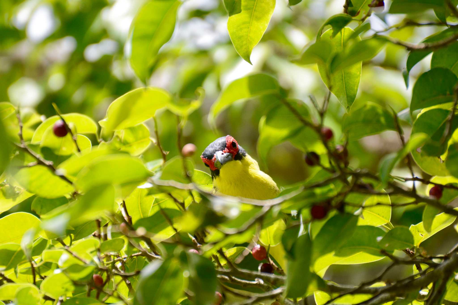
Estimate depth: the green leaf at pixel (344, 76). No need to be exact. 75 centimeters
Say how far the spot at pixel (132, 140) is from the green leaf at pixel (344, 76). No need to be exact. 26 centimeters
Give me the depth of the spot at pixel (132, 140). No need to be exact. 84 centimeters
